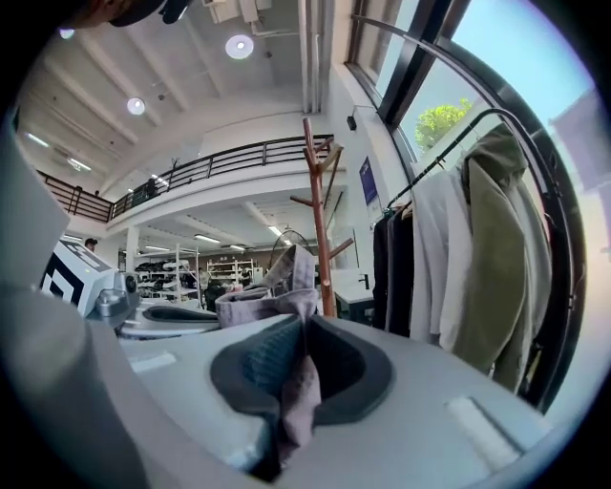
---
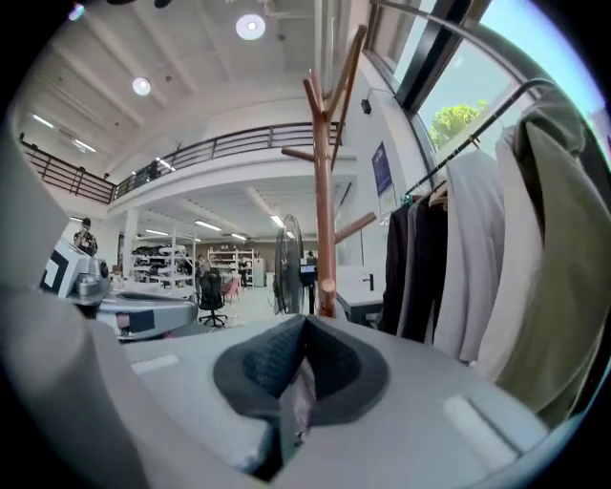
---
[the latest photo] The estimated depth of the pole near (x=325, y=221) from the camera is 24 centimeters.
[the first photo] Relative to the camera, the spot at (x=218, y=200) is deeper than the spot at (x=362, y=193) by 63 centimeters.
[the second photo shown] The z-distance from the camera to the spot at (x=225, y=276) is 400 centimeters.
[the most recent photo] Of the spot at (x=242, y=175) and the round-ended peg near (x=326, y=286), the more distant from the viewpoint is the spot at (x=242, y=175).
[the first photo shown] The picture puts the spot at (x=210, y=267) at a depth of 450 centimeters.
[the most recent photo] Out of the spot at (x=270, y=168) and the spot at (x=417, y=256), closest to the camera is the spot at (x=417, y=256).
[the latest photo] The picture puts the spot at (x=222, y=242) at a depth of 454 centimeters.
